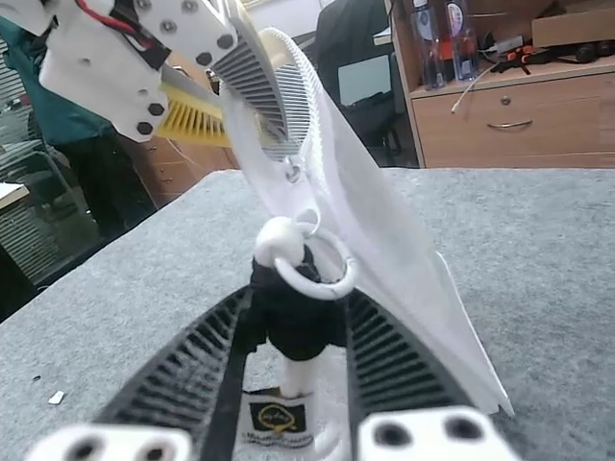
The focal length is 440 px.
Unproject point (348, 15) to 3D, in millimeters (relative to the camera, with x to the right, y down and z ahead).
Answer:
(174, -771, 1609)

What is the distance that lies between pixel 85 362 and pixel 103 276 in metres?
0.164

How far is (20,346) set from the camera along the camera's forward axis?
0.481 meters

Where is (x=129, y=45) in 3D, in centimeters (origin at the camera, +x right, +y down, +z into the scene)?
(-5.9, -6.2, 15.1)

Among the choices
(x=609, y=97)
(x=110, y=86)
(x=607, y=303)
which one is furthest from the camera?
(x=609, y=97)

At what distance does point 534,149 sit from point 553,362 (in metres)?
1.057

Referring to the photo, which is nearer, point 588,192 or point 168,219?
point 588,192

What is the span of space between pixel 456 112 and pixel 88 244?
185.6 cm

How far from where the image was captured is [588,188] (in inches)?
15.39

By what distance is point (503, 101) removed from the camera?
3.774ft

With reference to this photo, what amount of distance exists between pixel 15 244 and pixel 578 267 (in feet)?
7.198

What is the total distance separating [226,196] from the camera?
65.2 cm

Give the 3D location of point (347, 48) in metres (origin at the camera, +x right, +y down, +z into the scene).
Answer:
(0.176, -0.674, 1.664)

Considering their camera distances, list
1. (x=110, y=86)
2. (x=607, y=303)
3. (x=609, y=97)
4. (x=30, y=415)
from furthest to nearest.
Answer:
(x=609, y=97), (x=30, y=415), (x=607, y=303), (x=110, y=86)

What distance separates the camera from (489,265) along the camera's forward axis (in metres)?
0.350

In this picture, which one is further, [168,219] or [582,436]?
[168,219]

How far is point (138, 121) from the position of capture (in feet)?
0.579

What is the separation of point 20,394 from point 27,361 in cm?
5.0

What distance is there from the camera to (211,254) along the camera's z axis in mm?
517

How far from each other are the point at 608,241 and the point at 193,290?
37.5 centimetres

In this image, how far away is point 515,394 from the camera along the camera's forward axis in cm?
25.5

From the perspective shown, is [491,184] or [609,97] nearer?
[491,184]

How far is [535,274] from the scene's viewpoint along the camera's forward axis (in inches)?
12.90
